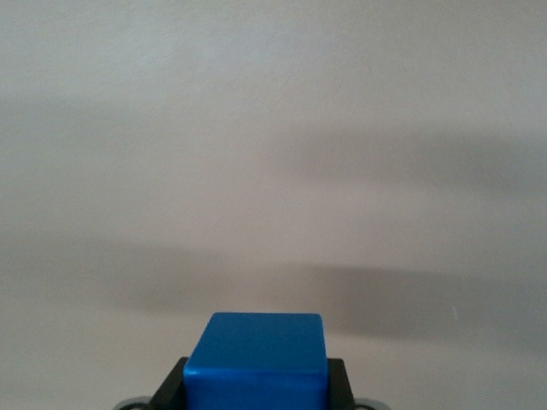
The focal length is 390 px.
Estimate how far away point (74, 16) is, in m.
0.231
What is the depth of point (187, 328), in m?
0.301
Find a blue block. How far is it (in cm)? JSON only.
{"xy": [256, 368], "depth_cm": 12.9}
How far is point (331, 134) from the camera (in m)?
0.242
